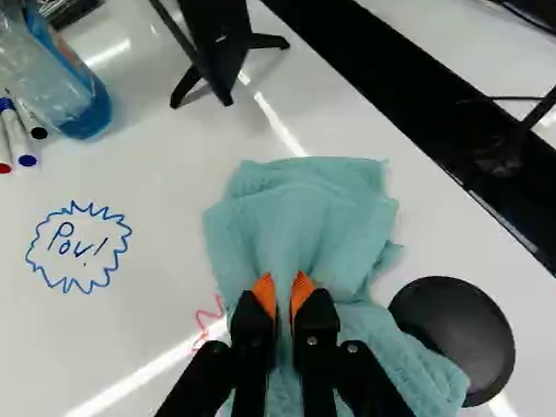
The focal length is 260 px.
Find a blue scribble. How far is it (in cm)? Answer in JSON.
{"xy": [57, 280], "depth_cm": 24.1}
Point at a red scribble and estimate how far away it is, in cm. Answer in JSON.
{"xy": [200, 313], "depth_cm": 21.7}
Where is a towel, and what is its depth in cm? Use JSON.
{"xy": [315, 216], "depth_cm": 21.1}
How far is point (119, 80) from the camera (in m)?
0.322
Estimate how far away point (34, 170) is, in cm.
28.9
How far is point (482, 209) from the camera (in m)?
0.219
